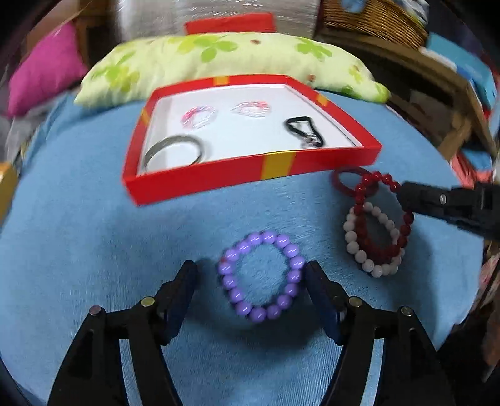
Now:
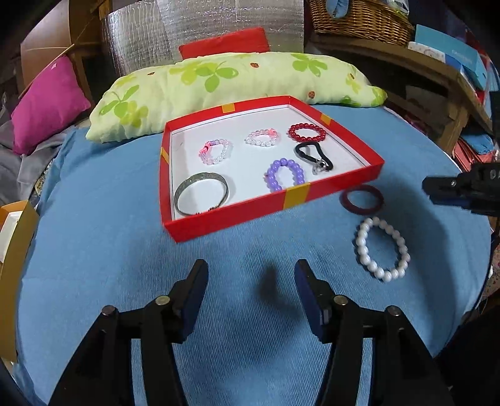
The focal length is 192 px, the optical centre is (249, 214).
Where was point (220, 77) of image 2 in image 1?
[218, 50]
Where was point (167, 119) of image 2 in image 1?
[157, 86]
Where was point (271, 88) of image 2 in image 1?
[269, 66]
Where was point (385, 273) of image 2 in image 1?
[375, 267]
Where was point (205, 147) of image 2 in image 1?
[189, 113]
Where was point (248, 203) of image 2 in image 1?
[221, 164]
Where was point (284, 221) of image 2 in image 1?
[262, 192]
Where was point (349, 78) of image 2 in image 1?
[353, 69]
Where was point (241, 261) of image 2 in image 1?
[204, 231]
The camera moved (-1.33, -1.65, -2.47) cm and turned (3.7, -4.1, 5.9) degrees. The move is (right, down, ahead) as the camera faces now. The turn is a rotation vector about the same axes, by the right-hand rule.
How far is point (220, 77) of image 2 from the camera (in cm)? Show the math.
In image 1: (218, 50)
Lens distortion: too large to triangulate
Depth ≈ 31.8 cm
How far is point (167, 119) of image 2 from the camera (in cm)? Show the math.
In image 1: (157, 86)
Lens distortion: too large to triangulate
Depth ≈ 32.9 cm
